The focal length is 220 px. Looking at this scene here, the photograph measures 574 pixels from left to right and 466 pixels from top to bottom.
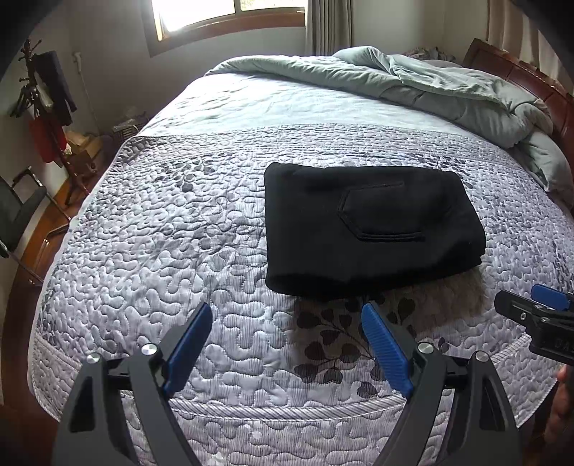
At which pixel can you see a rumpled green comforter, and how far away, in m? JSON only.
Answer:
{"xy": [412, 82], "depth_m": 0.603}

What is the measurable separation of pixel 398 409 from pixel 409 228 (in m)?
0.219

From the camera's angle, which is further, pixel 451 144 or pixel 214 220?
pixel 451 144

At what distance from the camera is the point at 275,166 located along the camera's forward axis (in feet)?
1.107

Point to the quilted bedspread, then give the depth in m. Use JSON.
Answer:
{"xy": [172, 229], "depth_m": 0.318}

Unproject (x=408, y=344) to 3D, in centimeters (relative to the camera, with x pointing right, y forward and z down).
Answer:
(5.3, 7.8, 4.4)

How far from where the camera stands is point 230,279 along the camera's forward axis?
26.4cm

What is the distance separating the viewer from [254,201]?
35.1 cm

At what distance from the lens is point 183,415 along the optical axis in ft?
0.549

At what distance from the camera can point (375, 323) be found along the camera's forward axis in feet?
0.337

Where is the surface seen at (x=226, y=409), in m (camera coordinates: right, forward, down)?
(-0.063, 0.177, 0.174)

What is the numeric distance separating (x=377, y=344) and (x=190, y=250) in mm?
271

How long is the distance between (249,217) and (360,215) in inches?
6.27

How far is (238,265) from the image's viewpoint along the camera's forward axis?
27.8cm

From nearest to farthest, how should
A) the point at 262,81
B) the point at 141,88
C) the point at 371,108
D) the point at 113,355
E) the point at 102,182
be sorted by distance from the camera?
the point at 113,355 → the point at 102,182 → the point at 371,108 → the point at 262,81 → the point at 141,88

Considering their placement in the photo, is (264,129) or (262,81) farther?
(262,81)

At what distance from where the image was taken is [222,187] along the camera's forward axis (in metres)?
0.377

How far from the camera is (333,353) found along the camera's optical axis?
0.695 feet

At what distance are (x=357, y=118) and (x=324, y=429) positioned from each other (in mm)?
750
